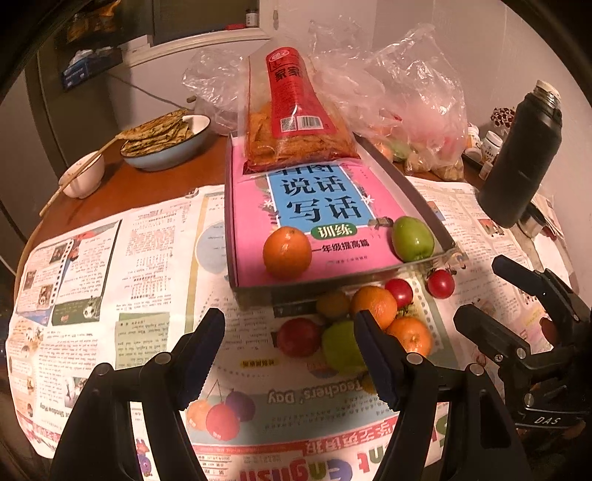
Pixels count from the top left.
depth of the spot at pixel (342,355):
5.6 inches
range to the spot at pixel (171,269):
8.4 inches
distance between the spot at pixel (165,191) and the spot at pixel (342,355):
12.5 inches
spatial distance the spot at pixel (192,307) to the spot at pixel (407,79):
16.5 inches
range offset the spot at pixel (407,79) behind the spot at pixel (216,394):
3.9 inches
